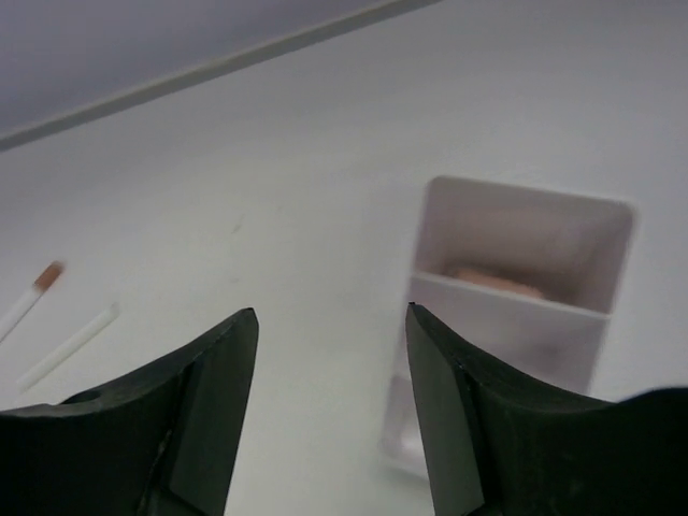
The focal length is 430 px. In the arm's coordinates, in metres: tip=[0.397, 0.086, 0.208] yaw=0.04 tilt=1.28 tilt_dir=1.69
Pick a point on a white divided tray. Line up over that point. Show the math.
White divided tray: at (560, 244)
Where the gripper would land: (412, 379)
Offset right in the picture ~ 0.099 m
Offset up in the picture ~ 0.056 m
Picture right, in the arm's axes = (cos(yaw), sin(yaw)) = (cos(0.04), sin(0.04)) = (0.999, 0.040)
Picture up, in the arm's axes = (-sin(yaw), cos(yaw)) = (-0.040, 0.999)
Move = offset right * picture right + offset up * picture up = 0.099 * (0.999, 0.040) + 0.056 * (-0.040, 0.999) = (0.097, 0.060) m
Target = tip + move = (0.397, 0.086) + (0.097, 0.060) = (0.494, 0.146) m
Distance to move = sqrt(0.097**2 + 0.060**2) = 0.114 m
Lined up to begin with (within 0.02 m)? 0.114 >= 0.02, so no
